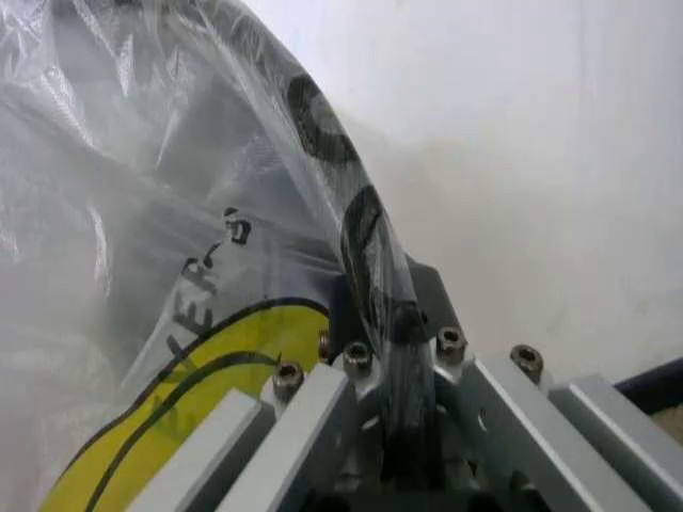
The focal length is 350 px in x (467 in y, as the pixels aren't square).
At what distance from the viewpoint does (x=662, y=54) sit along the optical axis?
34.9 cm

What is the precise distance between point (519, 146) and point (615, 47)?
0.112m

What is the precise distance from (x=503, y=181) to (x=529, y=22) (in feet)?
0.387

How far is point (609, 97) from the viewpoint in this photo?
35.9cm

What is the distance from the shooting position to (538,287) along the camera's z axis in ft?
1.365

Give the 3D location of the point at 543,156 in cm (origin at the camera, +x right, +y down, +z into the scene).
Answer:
(22.3, -8.0, 37.3)

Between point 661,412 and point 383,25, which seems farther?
point 661,412

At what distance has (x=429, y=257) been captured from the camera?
1.313 ft

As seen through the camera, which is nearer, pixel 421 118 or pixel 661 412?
pixel 421 118

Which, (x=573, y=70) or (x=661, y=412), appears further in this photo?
(x=661, y=412)

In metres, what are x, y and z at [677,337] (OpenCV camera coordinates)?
(0.439, 0.080, 0.444)

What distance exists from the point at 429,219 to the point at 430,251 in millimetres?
29

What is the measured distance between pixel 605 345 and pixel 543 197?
0.612 ft

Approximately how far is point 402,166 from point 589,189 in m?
0.214

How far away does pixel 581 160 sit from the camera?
37.6 cm

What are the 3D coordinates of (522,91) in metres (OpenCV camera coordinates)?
(0.190, -0.126, 0.354)

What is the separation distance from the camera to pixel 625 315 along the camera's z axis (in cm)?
43.1

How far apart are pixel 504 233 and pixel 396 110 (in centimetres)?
16.5

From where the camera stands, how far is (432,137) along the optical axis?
363mm

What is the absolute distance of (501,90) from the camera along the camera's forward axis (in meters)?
0.353

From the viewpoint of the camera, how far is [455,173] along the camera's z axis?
37.5 centimetres
